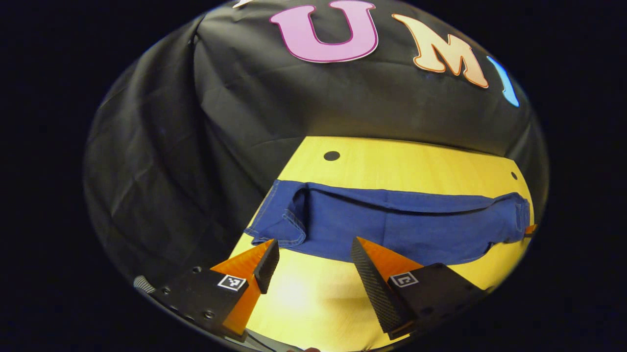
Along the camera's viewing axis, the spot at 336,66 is 36 cm out.
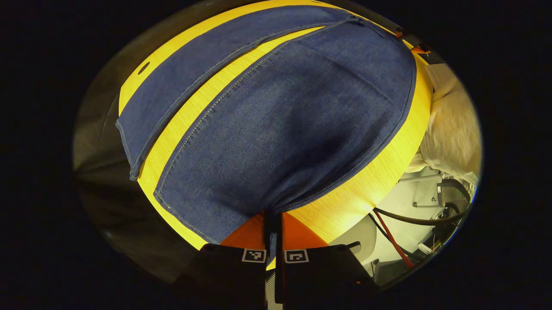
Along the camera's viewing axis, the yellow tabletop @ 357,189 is 12 cm out.
